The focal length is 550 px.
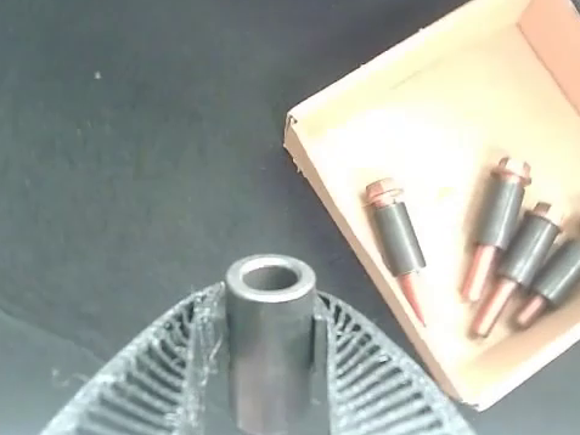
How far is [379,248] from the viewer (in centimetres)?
28.6

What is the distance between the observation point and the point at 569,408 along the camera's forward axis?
0.937 feet

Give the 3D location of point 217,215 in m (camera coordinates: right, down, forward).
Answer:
(-0.039, -0.001, 0.292)

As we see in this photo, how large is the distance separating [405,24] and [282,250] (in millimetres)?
152

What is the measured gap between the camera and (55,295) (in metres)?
0.28

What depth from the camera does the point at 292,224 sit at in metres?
0.29

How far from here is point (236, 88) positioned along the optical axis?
1.010 feet

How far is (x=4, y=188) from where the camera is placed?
287 mm

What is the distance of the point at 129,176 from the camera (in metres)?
0.29

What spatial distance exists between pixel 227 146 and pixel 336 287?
9.6cm

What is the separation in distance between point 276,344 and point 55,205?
0.21m

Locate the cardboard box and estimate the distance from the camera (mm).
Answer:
[434,117], 304 mm

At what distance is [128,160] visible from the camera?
29.5cm

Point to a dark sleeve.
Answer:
(266, 360)

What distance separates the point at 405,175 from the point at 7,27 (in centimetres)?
23.3

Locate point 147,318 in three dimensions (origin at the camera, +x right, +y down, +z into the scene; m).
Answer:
(-0.072, 0.051, 0.279)
